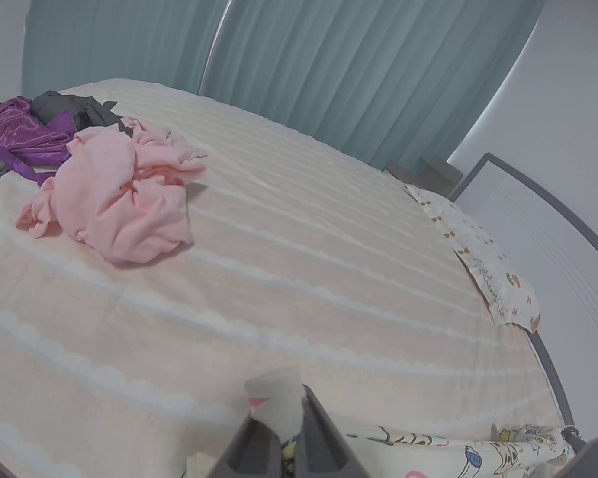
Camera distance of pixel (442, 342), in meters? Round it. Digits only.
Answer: 0.30
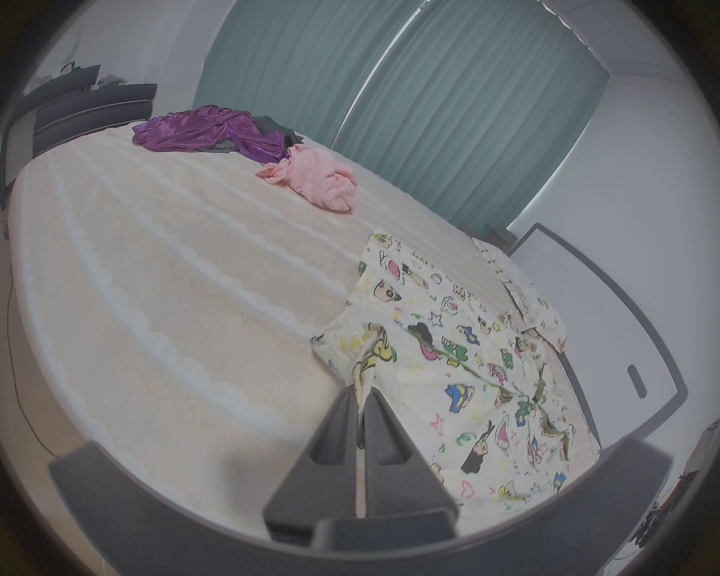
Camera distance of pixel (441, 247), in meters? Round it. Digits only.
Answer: 0.61
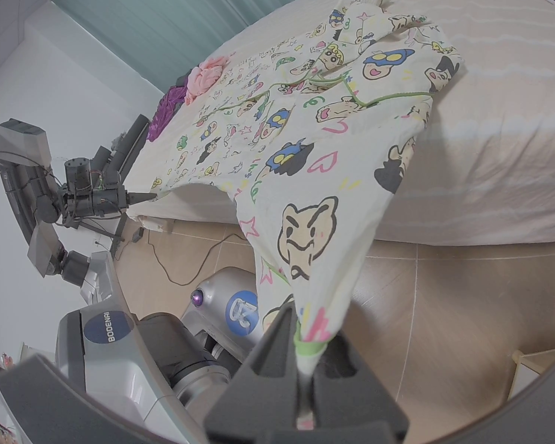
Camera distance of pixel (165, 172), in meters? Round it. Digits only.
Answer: 0.48
